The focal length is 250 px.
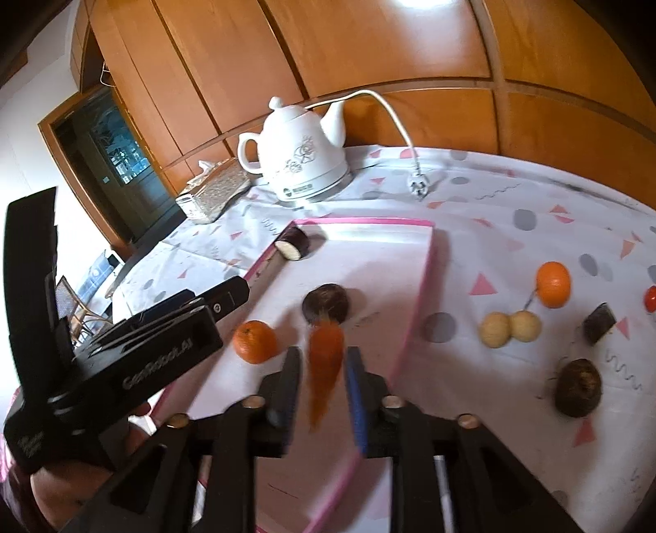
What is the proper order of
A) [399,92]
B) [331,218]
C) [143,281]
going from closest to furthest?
[331,218] < [399,92] < [143,281]

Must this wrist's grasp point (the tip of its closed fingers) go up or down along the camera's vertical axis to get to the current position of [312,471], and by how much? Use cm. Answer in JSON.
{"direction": "down", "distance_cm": 9.5}

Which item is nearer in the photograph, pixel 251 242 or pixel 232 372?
pixel 232 372

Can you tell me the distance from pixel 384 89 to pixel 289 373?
0.477 m

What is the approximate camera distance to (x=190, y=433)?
60mm

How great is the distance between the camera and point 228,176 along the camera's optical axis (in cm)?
56.4

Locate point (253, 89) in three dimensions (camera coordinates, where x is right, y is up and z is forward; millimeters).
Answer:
(-172, 491, 472)

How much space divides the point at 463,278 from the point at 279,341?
7.43 inches

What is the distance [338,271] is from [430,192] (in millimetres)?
196

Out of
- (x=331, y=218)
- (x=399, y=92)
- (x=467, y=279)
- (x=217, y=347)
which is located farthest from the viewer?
(x=399, y=92)

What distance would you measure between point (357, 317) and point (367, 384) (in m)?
0.136

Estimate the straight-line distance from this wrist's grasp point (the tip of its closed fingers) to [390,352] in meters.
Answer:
0.083

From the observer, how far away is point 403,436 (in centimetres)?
6.3

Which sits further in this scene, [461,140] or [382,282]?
[461,140]

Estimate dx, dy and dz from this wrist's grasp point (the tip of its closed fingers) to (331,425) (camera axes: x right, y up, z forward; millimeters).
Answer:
(5, -66, 36)

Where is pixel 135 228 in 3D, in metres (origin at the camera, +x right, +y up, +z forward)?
(-3.035, 0.941, 3.174)

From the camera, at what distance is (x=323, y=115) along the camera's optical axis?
1.427 feet

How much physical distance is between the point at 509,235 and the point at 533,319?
5.04 inches

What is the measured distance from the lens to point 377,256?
0.884 ft

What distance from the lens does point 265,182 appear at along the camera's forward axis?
0.593 meters

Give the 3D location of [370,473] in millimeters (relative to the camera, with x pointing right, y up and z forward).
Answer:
(32, -126, 134)

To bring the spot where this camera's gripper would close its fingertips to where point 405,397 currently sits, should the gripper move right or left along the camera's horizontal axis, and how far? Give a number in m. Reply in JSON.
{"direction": "right", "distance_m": 0.059}

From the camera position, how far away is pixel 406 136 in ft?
0.937

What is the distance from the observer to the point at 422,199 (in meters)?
0.321

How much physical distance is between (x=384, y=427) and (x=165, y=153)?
1.413m

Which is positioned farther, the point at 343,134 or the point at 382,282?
the point at 343,134

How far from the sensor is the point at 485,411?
0.134 metres
